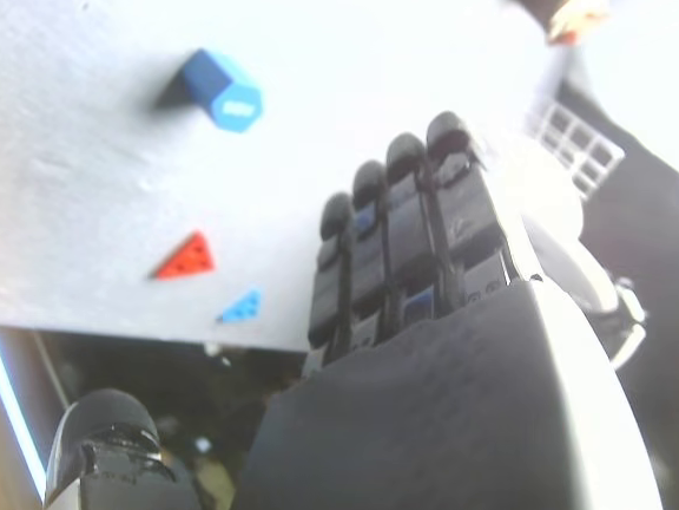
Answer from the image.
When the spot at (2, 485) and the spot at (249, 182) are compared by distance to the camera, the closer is the spot at (249, 182).
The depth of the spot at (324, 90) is 30.4 cm.
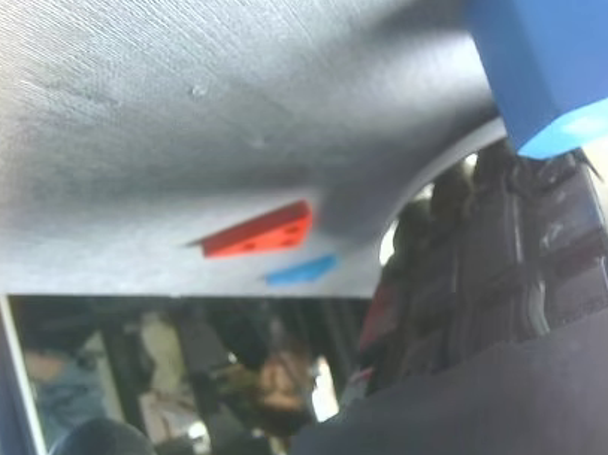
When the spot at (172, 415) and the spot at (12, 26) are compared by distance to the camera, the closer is the spot at (12, 26).
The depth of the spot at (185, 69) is 11.1 cm.
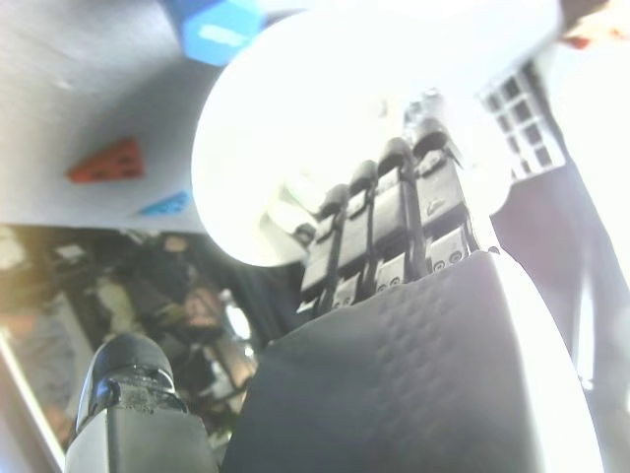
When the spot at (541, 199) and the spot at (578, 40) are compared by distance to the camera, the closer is the spot at (578, 40).
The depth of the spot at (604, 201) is 52.6 cm.
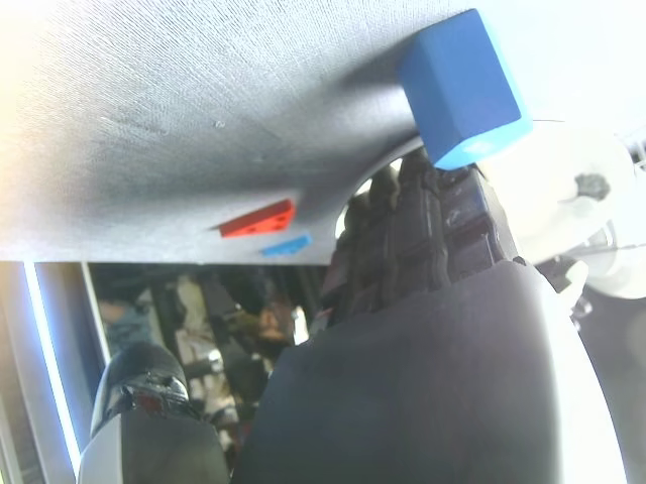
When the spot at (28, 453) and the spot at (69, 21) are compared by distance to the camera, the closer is the spot at (69, 21).
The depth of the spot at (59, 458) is 35.5 cm.
